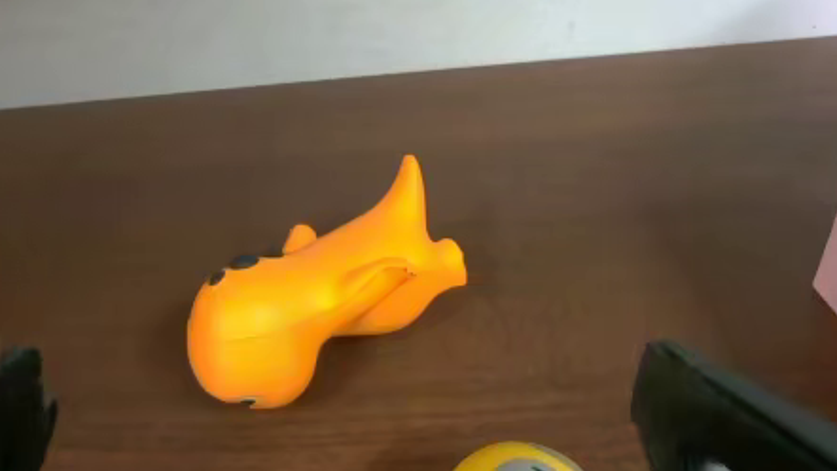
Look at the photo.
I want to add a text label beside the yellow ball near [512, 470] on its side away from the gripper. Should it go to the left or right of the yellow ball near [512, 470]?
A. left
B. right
B.
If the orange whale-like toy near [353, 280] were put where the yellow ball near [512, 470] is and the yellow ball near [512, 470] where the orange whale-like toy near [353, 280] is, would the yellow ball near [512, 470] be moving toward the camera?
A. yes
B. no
B.
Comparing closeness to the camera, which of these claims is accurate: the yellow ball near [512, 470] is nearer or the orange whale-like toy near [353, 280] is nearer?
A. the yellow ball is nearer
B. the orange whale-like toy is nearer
A.
